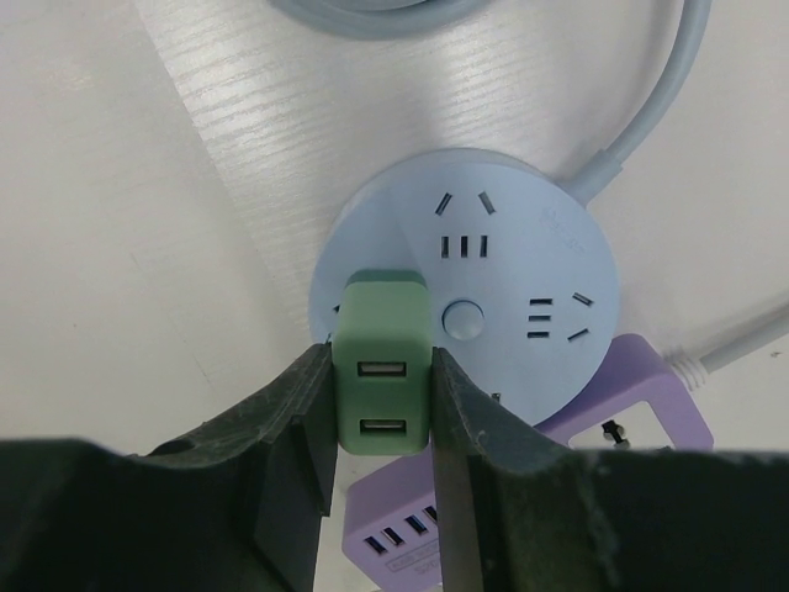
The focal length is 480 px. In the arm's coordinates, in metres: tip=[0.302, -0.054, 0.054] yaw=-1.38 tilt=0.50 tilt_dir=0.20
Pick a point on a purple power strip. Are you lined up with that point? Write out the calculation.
Purple power strip: pixel (634, 375)
Where the gripper would land: (385, 353)
Error right in the picture ≈ 0.092 m
Error up in the picture ≈ -0.023 m
Picture right, in the arm's axes = (cos(yaw), sin(yaw)) = (cos(-1.38), sin(-1.38)) = (0.190, -0.982)
Picture up, in the arm's axes = (-sin(yaw), cos(yaw)) = (0.982, 0.190)
Move = error right · picture right + error up · picture up = 0.092 · (0.190, -0.982) + (-0.023) · (0.982, 0.190) = (-0.005, -0.095) m
Goal = tip + move = (0.302, -0.054) + (-0.005, -0.095) = (0.297, -0.149) m
Distance to move = √((-0.005)² + (-0.095)²) = 0.095 m
Lined up (within 0.02 m)? 0.095 ≥ 0.02, so no
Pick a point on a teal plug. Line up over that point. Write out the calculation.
Teal plug: pixel (382, 342)
Where the gripper would land: (385, 353)
Error right in the picture ≈ 0.000 m
Error up in the picture ≈ 0.012 m
Picture right, in the arm's axes = (cos(yaw), sin(yaw)) = (cos(-1.38), sin(-1.38)) = (0.190, -0.982)
Picture up, in the arm's axes = (-sin(yaw), cos(yaw)) = (0.982, 0.190)
Move = error right · picture right + error up · picture up = 0.000 · (0.190, -0.982) + 0.012 · (0.982, 0.190) = (0.012, 0.002) m
Goal = tip + move = (0.302, -0.054) + (0.012, 0.002) = (0.314, -0.052) m
Distance to move = √(0.012² + 0.002²) = 0.012 m
Lined up before the move (within 0.02 m)? 0.012 < 0.02, so yes
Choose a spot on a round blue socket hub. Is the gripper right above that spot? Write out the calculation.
Round blue socket hub: pixel (513, 259)
Where the gripper would land: (385, 353)
Error right in the picture ≈ 0.041 m
Error up in the picture ≈ 0.024 m
Picture right, in the arm's axes = (cos(yaw), sin(yaw)) = (cos(-1.38), sin(-1.38)) = (0.190, -0.982)
Picture up, in the arm's axes = (-sin(yaw), cos(yaw)) = (0.982, 0.190)
Move = error right · picture right + error up · picture up = 0.041 · (0.190, -0.982) + 0.024 · (0.982, 0.190) = (0.031, -0.036) m
Goal = tip + move = (0.302, -0.054) + (0.031, -0.036) = (0.333, -0.090) m
Distance to move = √(0.031² + (-0.036)²) = 0.048 m
Lined up (within 0.02 m)? 0.048 ≥ 0.02, so no
